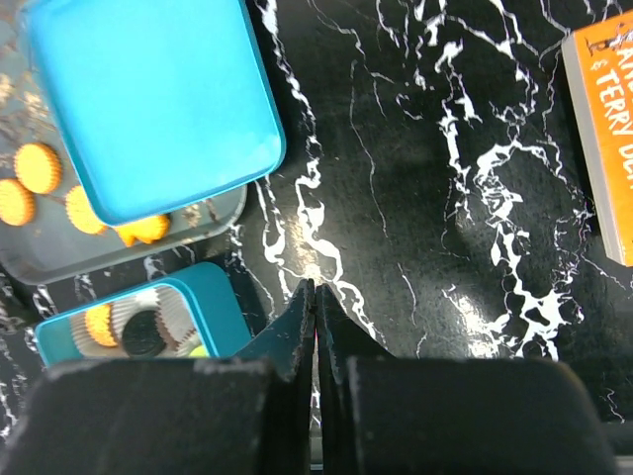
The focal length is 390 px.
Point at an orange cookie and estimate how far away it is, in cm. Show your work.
Location: (16, 198)
Endpoints: (17, 181), (17, 225)
Size in pixels = 225 - 181 = 44 px
Real size ≈ 4.5 cm
Distance = focal length × real size / size in pixels = 390 × 4.5 / 44 = 39.9 cm
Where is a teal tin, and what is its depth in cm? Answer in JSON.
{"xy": [203, 284], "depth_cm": 31.7}
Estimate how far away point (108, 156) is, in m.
0.337
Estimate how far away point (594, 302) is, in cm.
26.7
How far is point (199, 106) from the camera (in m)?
0.307
